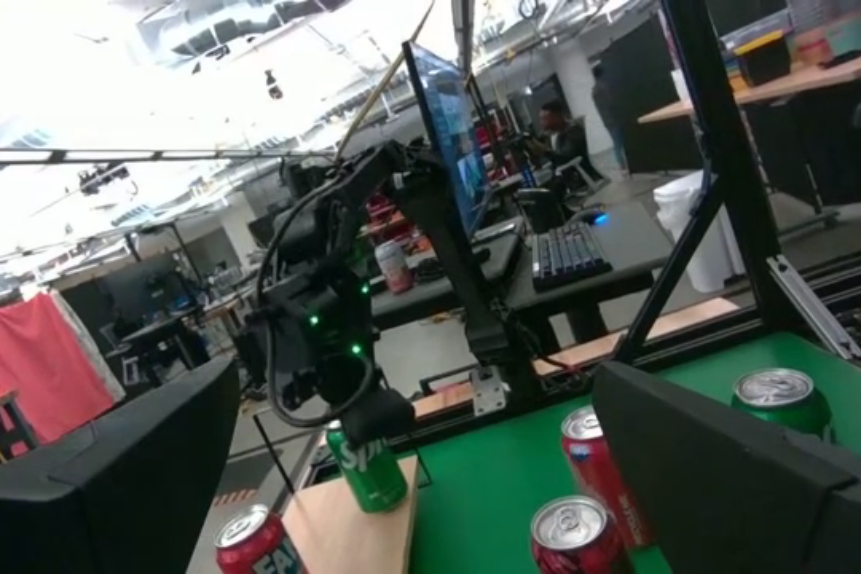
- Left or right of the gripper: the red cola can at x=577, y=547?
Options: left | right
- right
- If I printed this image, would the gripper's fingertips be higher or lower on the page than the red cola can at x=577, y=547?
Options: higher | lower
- higher
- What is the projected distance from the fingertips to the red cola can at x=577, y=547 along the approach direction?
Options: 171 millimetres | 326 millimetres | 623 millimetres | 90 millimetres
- 171 millimetres
